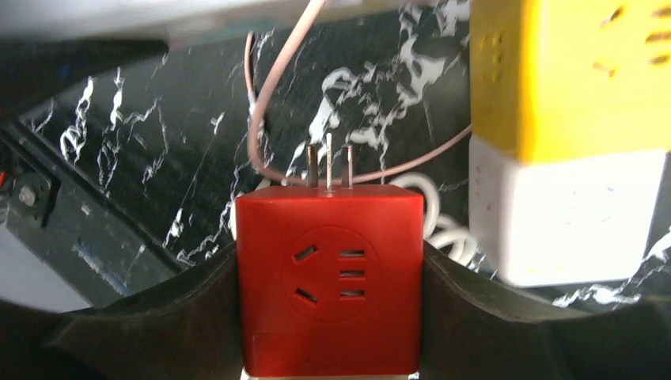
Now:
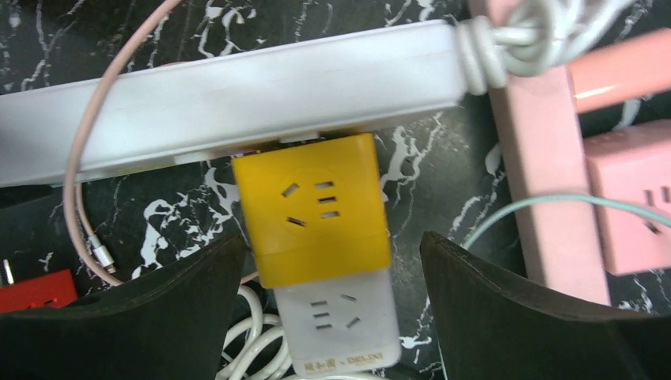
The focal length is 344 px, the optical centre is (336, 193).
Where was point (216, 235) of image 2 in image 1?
[396, 121]
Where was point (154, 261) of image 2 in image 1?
[320, 140]
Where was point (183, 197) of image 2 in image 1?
[370, 71]
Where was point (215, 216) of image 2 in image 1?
[401, 98]
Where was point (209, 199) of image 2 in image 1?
[399, 76]
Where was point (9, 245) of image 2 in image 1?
[188, 101]
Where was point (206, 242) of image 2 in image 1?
[382, 128]
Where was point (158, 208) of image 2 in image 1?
[338, 81]
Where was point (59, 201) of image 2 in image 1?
[240, 61]
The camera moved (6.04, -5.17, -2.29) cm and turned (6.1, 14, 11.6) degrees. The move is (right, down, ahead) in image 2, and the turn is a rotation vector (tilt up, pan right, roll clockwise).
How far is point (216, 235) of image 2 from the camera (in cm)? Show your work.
Match in image 1: (396, 121)
Lens distortion: small
With the camera's turn undone = (396, 121) rotated by (-6.1, -14, -11.6) degrees = (300, 157)
Shift in x = 300 - 216 = 84 px
Pixels from centre = 300 - 336 = -36 px
Depth = (focal length × move right - pixels from centre × move ahead) / shift = (344 × 6.04 - (-36) × (-2.29)) / 84 = (2077.76 - 82.44) / 84 = 1995.32 / 84 = 23.8 cm
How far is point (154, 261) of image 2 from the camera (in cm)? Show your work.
Match in image 1: (320, 140)
Lens distortion: small
With the camera's turn undone = (320, 140) rotated by (-6.1, -14, -11.6) degrees = (227, 189)
Shift in x = 227 - 154 = 73 px
Pixels from centre = 227 - 336 = -109 px
Depth = (focal length × move right - pixels from centre × move ahead) / shift = (344 × 6.04 - (-109) × (-2.29)) / 73 = (2077.76 - 249.61) / 73 = 1828.15 / 73 = 25.0 cm
